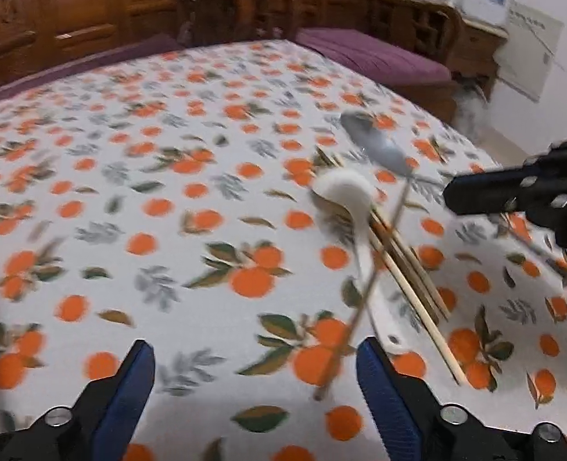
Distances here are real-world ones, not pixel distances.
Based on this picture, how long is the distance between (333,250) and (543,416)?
0.191 metres

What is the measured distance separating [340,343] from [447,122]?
4.173 feet

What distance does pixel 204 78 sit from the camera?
1.581ft

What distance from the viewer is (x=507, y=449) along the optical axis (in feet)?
0.213

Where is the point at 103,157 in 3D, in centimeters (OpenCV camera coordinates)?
(-17.7, -7.5, 31.8)

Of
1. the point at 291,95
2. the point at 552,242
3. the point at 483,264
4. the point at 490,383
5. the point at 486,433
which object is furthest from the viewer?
the point at 291,95

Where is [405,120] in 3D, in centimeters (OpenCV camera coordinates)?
(16.0, -14.4, 43.3)

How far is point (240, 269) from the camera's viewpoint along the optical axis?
0.756 ft

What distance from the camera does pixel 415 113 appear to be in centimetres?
45.7

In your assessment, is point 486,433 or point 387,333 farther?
point 387,333

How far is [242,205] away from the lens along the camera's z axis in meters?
0.277

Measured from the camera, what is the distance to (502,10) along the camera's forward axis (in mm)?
1204

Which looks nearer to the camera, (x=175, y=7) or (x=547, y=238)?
(x=547, y=238)

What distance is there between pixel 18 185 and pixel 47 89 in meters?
0.303

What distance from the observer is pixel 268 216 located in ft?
0.888

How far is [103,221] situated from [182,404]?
160mm

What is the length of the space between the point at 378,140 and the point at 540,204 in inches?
3.68

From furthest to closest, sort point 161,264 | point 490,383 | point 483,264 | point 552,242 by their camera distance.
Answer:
point 552,242, point 483,264, point 161,264, point 490,383

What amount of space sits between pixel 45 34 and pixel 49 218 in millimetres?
1061

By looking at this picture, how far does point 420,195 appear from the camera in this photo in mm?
312

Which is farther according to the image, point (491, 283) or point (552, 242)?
point (552, 242)

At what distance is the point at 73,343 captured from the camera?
176mm

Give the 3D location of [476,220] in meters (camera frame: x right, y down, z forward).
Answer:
(0.178, -0.011, 0.295)
